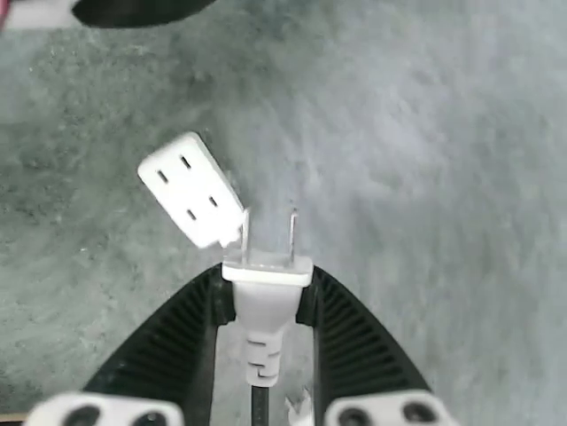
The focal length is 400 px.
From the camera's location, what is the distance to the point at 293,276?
12.1 cm

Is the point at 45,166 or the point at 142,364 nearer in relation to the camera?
the point at 142,364

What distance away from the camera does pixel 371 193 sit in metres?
0.223

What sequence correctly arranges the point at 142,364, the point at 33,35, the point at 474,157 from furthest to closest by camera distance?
1. the point at 474,157
2. the point at 33,35
3. the point at 142,364

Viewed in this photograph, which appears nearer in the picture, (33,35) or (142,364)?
(142,364)

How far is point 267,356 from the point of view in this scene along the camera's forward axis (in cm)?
13.2

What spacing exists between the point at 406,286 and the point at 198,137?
5.86 inches

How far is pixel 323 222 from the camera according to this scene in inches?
8.85

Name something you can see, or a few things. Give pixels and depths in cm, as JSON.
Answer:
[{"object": "white two-prong plug", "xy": [265, 296], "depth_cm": 12.2}, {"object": "white outlet block", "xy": [191, 188], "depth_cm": 19.4}]

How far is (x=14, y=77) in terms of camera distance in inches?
7.47

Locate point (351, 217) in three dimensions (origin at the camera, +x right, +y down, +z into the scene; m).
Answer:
(0.040, 0.005, 0.226)

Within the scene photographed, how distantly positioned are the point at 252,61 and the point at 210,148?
4.8 cm

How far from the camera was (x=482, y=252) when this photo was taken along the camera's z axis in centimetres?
24.0

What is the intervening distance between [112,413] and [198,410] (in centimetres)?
2.0

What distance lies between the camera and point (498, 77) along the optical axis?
0.210m

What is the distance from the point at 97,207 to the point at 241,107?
91 millimetres

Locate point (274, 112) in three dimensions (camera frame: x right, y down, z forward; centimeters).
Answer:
(-0.3, -4.9, 20.5)

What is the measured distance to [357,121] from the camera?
21.0 centimetres
